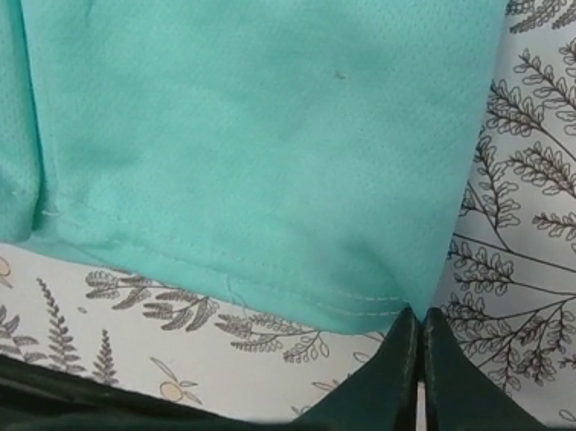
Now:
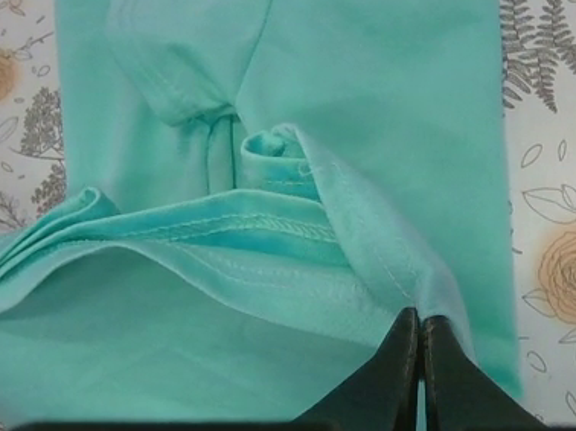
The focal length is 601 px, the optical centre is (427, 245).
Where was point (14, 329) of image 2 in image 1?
out of view
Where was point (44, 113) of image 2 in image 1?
out of view
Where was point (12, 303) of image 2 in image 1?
out of view
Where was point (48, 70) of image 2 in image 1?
out of view
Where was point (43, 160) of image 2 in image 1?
out of view
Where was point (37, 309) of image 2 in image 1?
out of view
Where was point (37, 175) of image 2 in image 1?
out of view
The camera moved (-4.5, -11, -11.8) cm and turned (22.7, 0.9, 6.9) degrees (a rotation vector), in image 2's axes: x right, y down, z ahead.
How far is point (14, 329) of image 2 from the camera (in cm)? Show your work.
Match in image 1: out of view, so can't triangulate
Depth ≈ 21.7 cm
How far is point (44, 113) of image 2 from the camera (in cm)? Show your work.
Match in image 1: out of view, so can't triangulate
Depth ≈ 32.0 cm
